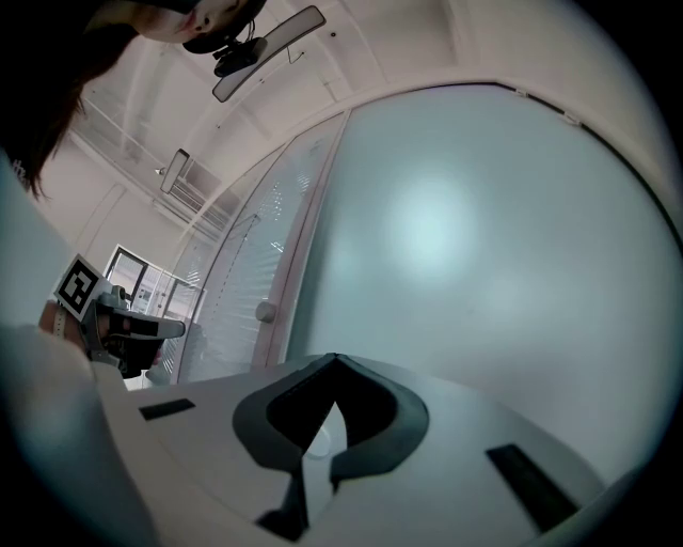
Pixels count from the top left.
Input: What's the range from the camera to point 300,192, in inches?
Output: 15.6in
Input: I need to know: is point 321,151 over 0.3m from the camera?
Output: yes
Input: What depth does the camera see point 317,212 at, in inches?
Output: 12.1in
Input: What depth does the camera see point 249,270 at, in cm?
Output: 35.0cm
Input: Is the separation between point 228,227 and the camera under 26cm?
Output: no
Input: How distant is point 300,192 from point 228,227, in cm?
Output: 39.9cm
